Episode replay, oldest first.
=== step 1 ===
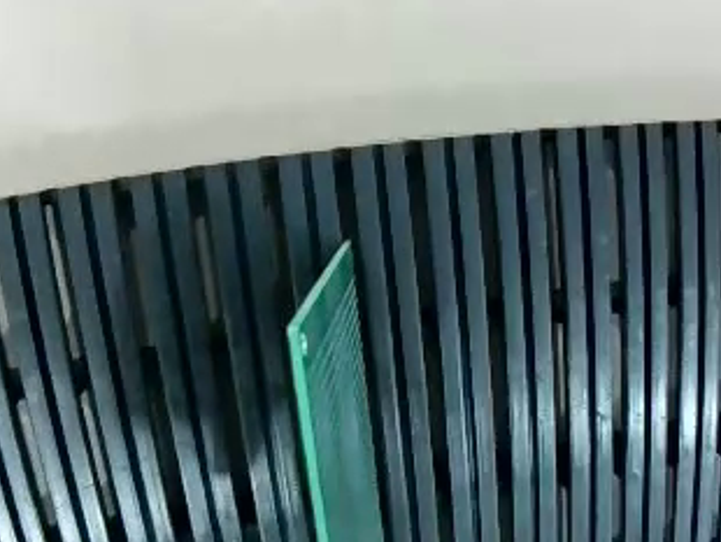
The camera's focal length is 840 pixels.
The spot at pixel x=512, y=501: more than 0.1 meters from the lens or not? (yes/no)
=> Yes
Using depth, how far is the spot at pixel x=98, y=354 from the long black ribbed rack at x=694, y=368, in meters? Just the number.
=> 0.147
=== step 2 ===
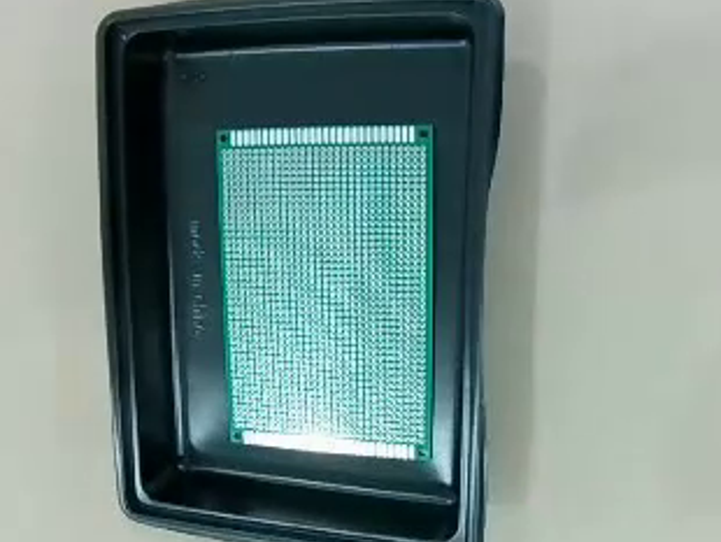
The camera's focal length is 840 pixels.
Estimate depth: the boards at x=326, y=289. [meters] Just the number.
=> 0.297
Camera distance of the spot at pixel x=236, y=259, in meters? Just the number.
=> 0.305
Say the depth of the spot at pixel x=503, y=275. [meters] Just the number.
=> 0.279
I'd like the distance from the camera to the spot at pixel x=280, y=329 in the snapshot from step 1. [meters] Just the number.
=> 0.186
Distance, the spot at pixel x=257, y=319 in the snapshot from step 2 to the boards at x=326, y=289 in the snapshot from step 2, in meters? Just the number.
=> 0.030
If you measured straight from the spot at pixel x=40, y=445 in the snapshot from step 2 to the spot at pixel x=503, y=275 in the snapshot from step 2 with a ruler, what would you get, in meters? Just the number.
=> 0.219
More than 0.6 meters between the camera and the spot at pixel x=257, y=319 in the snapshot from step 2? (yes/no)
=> No
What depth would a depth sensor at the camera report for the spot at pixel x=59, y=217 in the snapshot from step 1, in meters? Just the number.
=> 0.175
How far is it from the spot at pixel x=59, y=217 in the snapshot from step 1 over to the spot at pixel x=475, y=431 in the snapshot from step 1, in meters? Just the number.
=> 0.109
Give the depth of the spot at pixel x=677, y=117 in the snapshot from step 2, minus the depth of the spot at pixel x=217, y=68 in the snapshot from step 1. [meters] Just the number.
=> 0.061
